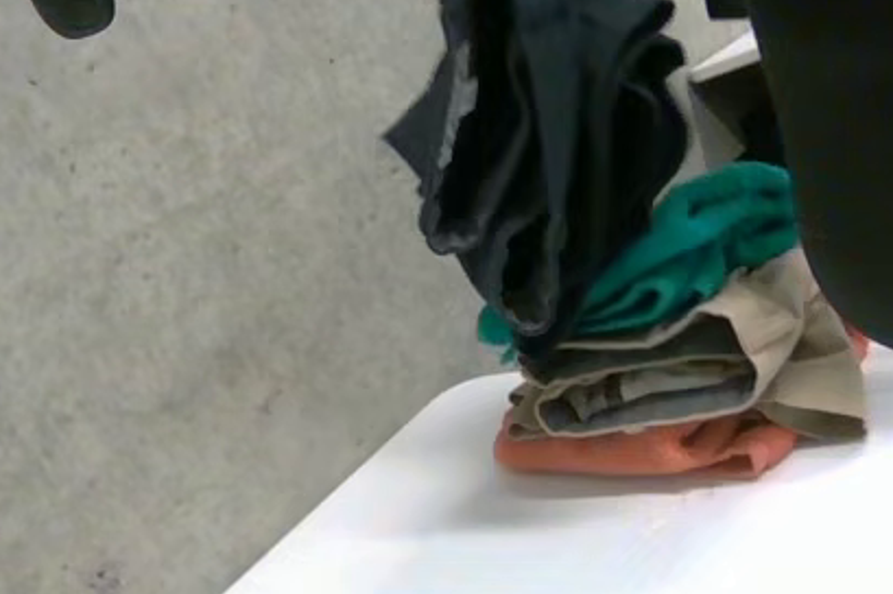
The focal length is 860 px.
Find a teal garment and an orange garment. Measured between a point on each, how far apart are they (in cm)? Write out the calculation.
Teal garment: at (706, 236), depth ~ 53.4 cm
Orange garment: at (651, 448), depth ~ 54.7 cm
Gap across the image ~ 13.9 cm
Depth gap = 54.7 - 53.4 = 1.3 cm
Distance = sqrt(gap across the image**2 + depth gap**2) = sqrt(13.9**2 + 1.3**2) = 14.0 cm
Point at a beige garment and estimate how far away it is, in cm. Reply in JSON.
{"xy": [739, 357], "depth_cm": 51.8}
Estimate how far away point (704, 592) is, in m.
0.45
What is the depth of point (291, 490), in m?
0.78
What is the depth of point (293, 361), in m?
0.82
